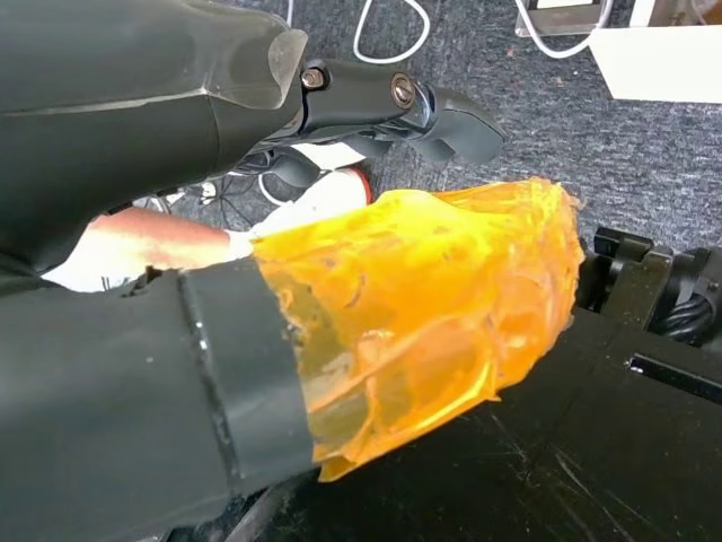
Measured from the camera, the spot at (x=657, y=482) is 98 mm away.
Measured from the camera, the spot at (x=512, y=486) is 100 mm away.
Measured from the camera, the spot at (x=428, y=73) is 640 mm away.
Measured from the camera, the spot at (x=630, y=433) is 109 mm away.
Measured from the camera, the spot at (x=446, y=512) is 96 mm away.
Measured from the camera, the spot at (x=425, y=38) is 645 mm away.
